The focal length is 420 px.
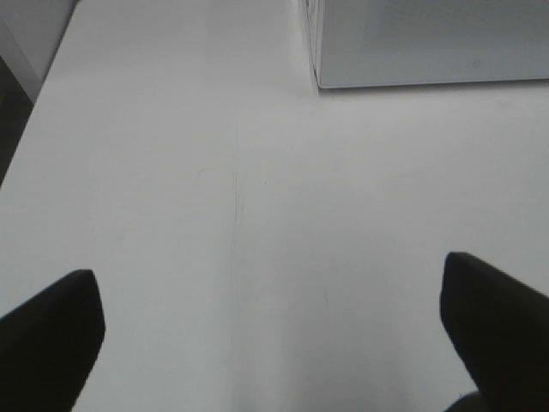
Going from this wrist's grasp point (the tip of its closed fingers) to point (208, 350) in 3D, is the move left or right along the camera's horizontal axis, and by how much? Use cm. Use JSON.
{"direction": "left", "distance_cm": 5.1}

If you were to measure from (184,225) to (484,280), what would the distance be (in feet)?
1.090

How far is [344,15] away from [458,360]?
0.309m

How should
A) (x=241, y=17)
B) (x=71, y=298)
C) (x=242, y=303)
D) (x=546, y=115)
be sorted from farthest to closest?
(x=241, y=17)
(x=546, y=115)
(x=242, y=303)
(x=71, y=298)

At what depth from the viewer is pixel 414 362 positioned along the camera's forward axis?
0.329 metres

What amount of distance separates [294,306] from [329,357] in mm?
48

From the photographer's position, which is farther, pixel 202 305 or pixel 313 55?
pixel 313 55

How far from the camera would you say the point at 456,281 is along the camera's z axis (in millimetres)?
112

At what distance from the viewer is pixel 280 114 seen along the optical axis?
482 mm

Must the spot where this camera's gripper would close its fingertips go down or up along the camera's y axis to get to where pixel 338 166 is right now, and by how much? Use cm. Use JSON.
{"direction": "up", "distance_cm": 5.3}

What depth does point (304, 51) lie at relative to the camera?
0.541 metres

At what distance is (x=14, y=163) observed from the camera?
454mm

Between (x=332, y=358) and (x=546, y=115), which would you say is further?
(x=546, y=115)

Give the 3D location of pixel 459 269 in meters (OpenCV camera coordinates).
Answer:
(0.048, 0.021, 0.111)

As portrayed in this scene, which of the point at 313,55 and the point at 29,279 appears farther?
the point at 313,55

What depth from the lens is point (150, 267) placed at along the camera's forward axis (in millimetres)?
381

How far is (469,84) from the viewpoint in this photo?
497 mm

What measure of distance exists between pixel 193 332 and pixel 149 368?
41mm

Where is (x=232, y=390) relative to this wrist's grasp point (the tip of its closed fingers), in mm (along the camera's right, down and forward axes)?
(-30, 121, 200)

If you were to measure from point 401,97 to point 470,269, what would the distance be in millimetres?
414

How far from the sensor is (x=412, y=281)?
14.43 inches

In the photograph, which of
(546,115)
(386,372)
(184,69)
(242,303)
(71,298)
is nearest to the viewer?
(71,298)

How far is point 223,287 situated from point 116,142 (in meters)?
0.212

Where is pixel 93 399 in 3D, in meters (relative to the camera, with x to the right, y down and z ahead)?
(-0.134, 0.159, 0.320)

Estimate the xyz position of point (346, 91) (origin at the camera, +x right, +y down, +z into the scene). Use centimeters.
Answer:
(8.7, -11.2, 49.7)

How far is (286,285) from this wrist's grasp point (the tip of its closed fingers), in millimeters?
252

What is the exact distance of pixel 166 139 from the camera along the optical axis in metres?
0.466
